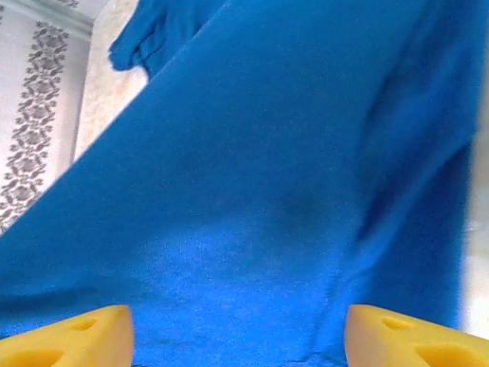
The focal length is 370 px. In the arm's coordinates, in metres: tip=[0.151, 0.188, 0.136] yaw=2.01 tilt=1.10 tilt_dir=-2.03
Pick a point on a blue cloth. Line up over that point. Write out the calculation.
Blue cloth: pixel (324, 226)
Spot straight below the gripper: (453, 313)
Offset right in the picture ≈ -0.045 m
Offset up in the picture ≈ 0.045 m
Picture right, in the arm's axes = (cos(yaw), sin(yaw)) = (cos(2.01), sin(2.01)) = (-0.425, 0.905)
Picture up, in the arm's axes = (-sin(yaw), cos(yaw)) = (-0.905, -0.425)
Move = offset right × picture right + offset up × picture up = -0.045 × (-0.425, 0.905) + 0.045 × (-0.905, -0.425) = (-0.022, -0.060) m
Target = tip + move = (0.151, 0.188) + (-0.022, -0.060) = (0.129, 0.128) m
Distance to move = √((-0.022)² + (-0.060)²) = 0.064 m
Lined up to begin with (within 0.02 m)? 0.064 ≥ 0.02, so no
